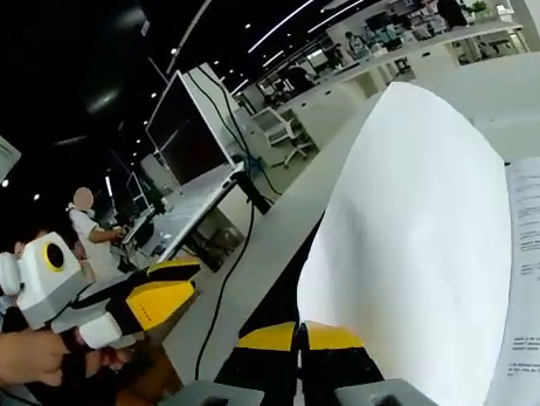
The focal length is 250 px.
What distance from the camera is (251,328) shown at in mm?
297

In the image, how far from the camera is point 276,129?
3.175m

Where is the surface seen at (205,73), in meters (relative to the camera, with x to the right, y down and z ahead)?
(-1.286, -2.486, 4.164)

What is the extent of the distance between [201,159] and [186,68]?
4748 millimetres

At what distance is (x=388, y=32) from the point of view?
155.08 inches

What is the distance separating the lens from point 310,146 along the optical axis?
3222 mm

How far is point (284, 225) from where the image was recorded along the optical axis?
48.2cm

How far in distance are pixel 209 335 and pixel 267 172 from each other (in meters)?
3.515

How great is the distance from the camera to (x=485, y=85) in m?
0.395

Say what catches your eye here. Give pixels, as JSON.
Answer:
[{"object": "pinched page", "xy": [414, 247]}]

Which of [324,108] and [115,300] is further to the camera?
[324,108]

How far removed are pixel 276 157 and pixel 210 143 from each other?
3055 millimetres

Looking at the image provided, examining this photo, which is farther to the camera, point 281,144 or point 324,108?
point 281,144

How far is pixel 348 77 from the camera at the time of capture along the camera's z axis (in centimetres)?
226.5

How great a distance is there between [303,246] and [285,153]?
10.046 ft

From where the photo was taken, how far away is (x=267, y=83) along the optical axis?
5.184 m

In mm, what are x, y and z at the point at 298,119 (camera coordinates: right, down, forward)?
(359, -1091, 3095)

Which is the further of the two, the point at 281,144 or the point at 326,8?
the point at 326,8
